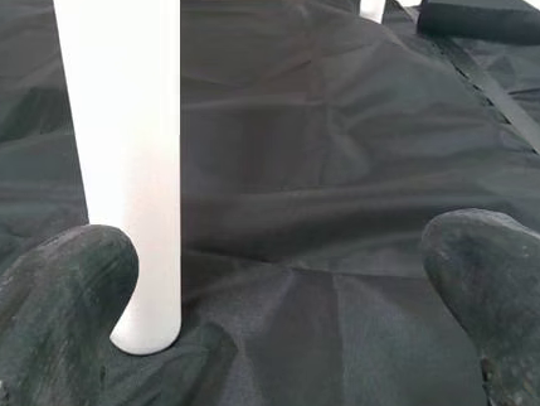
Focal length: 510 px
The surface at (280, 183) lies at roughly 0.232 m from the camera.
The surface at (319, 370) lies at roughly 0.152 m from the camera.
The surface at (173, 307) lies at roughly 0.158 m from the camera.
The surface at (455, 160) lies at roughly 0.267 m from the camera.
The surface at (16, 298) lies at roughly 0.066 m from the camera.
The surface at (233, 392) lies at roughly 0.144 m from the camera.
